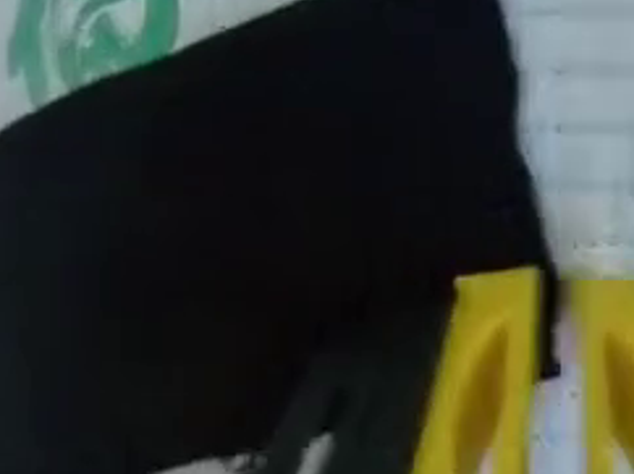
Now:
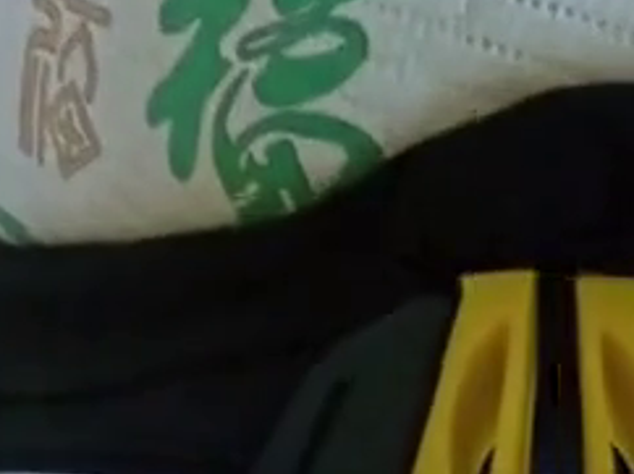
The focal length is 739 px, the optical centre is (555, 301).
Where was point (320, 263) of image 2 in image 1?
[142, 107]
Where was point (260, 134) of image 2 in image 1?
[83, 24]
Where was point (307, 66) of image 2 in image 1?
out of view
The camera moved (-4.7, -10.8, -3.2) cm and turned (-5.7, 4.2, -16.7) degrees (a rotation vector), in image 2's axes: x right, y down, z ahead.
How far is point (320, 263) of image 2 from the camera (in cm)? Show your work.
In image 1: (142, 107)
Lens distortion: too large to triangulate
Depth ≈ 22.4 cm
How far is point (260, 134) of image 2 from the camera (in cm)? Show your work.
In image 1: (83, 24)
Lens distortion: too large to triangulate
Depth ≈ 22.6 cm
